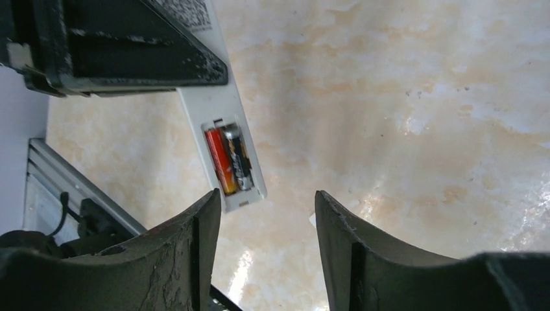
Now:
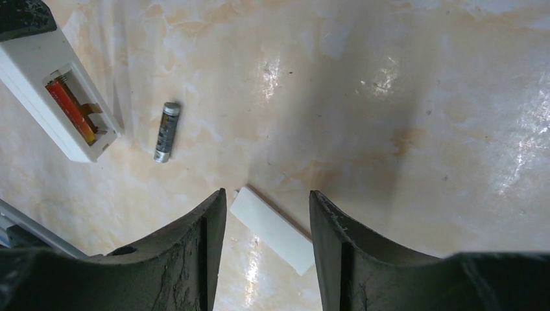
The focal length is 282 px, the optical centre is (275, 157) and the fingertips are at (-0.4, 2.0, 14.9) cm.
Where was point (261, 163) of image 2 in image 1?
[343, 189]
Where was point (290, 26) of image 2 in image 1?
[388, 107]
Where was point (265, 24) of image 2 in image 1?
[370, 100]
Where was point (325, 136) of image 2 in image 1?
[396, 180]
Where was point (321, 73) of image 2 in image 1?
[403, 140]
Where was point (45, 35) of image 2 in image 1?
[216, 89]
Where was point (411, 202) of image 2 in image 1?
[449, 235]
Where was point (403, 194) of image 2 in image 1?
[444, 229]
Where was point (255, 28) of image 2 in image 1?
[363, 102]
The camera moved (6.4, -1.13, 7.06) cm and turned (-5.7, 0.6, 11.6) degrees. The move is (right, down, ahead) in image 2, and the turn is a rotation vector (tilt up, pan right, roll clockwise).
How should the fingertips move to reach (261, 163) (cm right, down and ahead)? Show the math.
Same point in image 1: (343, 189)
Lens distortion: small
Without the rotation = (343, 189) rotated by (5.7, -0.6, -11.6) degrees = (342, 147)
Shift in x = 342 − 261 = 81 px
Pixels from centre = 342 − 275 = 67 px
Depth = (focal length × move right − pixels from centre × move ahead) ÷ shift = (282 × 6.4 − 67 × 7.06) ÷ 81 = (1804.8 − 473.02) ÷ 81 = 1331.78 ÷ 81 = 16.4 cm
Right of the camera = (x − centre x) × depth ÷ focal length = (261 − 275) × 16.4 ÷ 282 = -0.8 cm
Down from the camera = (y − centre y) × depth ÷ focal length = (163 − 157) × 16.4 ÷ 282 = 0.3 cm
Offset = (right, down, depth) − fingertips = (-0.8, 0.3, 16.4) − (-0.4, 2.0, 14.9) = (-0.4, -1.7, 1.5) cm
Between the fingers? no
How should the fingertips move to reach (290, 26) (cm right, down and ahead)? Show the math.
Same point in image 1: (388, 107)
Lens distortion: small
Without the rotation = (388, 107) rotated by (5.7, -0.6, -11.6) degrees = (372, 56)
Shift in x = 372 − 290 = 82 px
Pixels from centre = 372 − 275 = 97 px
Depth = (focal length × move right − pixels from centre × move ahead) ÷ shift = (282 × 6.4 − 97 × 7.06) ÷ 82 = (1804.8 − 684.82) ÷ 82 = 1119.98 ÷ 82 = 13.7 cm
Right of the camera = (x − centre x) × depth ÷ focal length = (290 − 275) × 13.7 ÷ 282 = 0.7 cm
Down from the camera = (y − centre y) × depth ÷ focal length = (26 − 157) × 13.7 ÷ 282 = -6.4 cm
Offset = (right, down, depth) − fingertips = (0.7, -6.4, 13.7) − (-0.4, 2.0, 14.9) = (1.1, -8.4, -1.2) cm
Between the fingers? no
